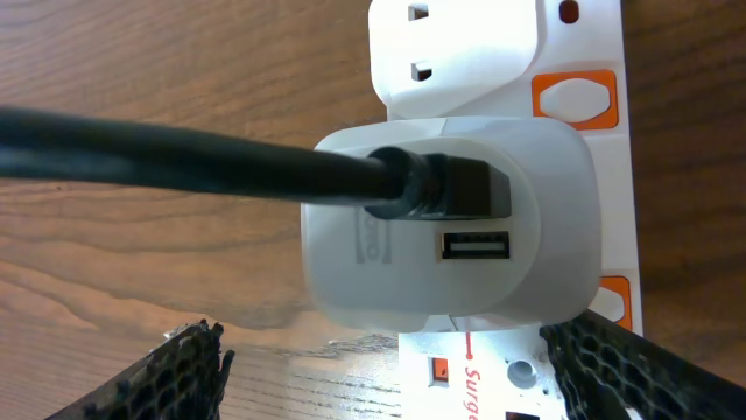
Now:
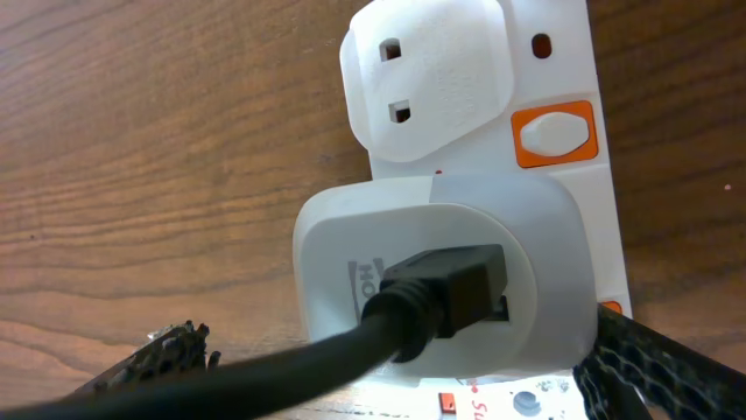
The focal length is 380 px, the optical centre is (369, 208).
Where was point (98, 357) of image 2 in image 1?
[105, 310]
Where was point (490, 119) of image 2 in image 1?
[509, 80]
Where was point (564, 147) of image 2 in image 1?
[584, 114]
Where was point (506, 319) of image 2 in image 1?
[507, 256]
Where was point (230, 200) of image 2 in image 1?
hidden
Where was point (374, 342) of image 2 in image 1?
[366, 172]
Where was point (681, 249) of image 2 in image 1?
[698, 235]
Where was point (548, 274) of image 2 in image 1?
[553, 212]
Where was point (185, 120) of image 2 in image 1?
[215, 83]
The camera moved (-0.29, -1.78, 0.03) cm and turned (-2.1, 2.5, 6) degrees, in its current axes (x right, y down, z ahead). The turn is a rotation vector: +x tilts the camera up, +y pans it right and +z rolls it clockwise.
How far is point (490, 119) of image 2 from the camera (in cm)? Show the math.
In image 1: (509, 80)
Lens distortion: small
With the camera's turn undone = (509, 80) rotated by (2.1, -2.5, -6) degrees = (477, 53)
Shift in y = 53 − 119 = -66 px
Pixels from centre = 53 − 208 = -155 px
Depth = (focal length × move down − pixels from centre × move ahead) ÷ shift = (380 × (-1.78) − (-155) × 0.03) ÷ (-66) = (-676.4 − (-4.65)) ÷ (-66) = -671.75 ÷ (-66) = 10.2 cm
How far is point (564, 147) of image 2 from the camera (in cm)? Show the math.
In image 1: (584, 114)
Lens distortion: small
With the camera's turn undone = (584, 114) rotated by (2.1, -2.5, -6) degrees = (553, 80)
Shift in y = 80 − 147 = -67 px
Pixels from centre = 80 − 208 = -128 px
Depth = (focal length × move down − pixels from centre × move ahead) ÷ shift = (380 × (-1.78) − (-128) × 0.03) ÷ (-67) = (-676.4 − (-3.84)) ÷ (-67) = -672.56 ÷ (-67) = 10.0 cm
